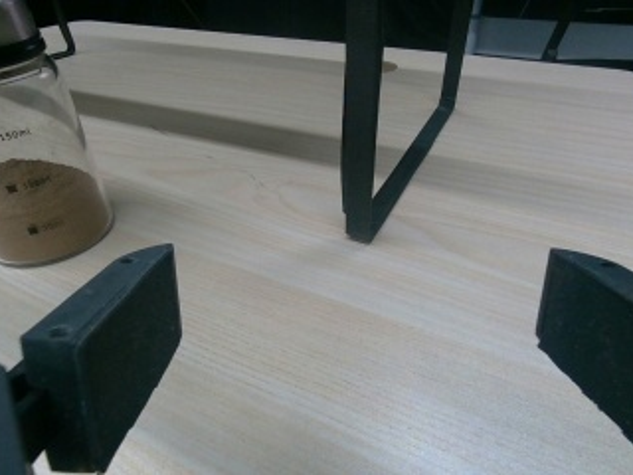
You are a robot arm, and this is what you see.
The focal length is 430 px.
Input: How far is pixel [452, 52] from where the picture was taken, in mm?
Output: 272
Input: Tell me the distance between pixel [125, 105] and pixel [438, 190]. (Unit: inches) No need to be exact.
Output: 10
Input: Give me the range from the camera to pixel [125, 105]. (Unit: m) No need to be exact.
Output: 0.33
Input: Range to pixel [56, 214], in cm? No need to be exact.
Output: 16
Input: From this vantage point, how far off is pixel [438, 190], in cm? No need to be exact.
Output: 21
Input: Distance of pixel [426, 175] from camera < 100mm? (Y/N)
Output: N
